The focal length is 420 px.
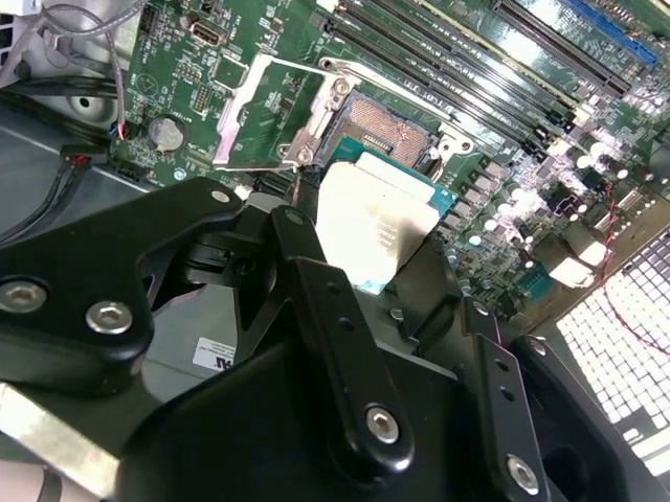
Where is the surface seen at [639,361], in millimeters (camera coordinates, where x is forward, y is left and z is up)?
(222, -165, -61)

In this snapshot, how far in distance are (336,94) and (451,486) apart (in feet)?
0.667

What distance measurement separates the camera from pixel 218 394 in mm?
65

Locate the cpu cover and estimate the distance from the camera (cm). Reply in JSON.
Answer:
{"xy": [264, 105], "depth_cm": 23.8}

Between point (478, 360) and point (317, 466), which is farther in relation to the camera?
point (478, 360)

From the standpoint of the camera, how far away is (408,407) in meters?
0.080

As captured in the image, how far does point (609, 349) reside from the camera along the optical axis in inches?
9.41

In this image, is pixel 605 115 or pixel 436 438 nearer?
pixel 436 438

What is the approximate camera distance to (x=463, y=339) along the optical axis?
108mm

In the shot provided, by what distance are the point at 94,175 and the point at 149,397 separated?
0.761 feet

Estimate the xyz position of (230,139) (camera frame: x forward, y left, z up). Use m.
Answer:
(0.199, 0.050, 0.052)

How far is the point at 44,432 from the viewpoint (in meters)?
0.057

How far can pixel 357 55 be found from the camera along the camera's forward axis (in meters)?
0.220

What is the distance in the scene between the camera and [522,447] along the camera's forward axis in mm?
74

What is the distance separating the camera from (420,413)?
0.262 feet

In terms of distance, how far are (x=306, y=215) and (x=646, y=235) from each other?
23.0 centimetres

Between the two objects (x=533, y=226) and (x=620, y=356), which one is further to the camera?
(x=533, y=226)

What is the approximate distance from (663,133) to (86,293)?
30.1 cm
